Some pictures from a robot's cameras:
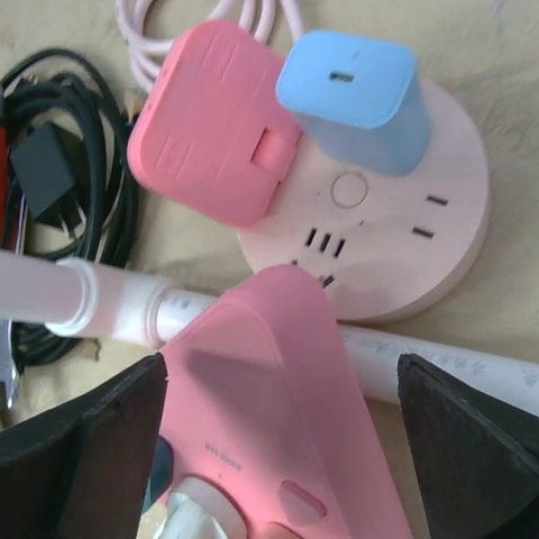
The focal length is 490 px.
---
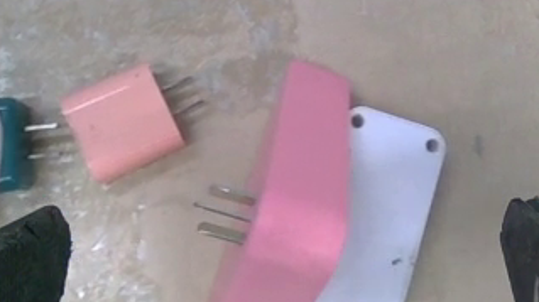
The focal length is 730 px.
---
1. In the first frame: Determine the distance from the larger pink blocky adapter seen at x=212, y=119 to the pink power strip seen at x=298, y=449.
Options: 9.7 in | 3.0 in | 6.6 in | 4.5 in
4.5 in
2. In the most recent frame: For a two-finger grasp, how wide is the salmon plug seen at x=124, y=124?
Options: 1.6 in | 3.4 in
1.6 in
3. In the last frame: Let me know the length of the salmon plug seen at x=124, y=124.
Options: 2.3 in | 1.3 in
2.3 in
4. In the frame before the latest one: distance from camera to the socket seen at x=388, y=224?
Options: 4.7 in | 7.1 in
7.1 in
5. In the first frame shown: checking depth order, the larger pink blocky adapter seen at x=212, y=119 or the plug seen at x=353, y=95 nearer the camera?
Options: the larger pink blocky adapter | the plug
the plug
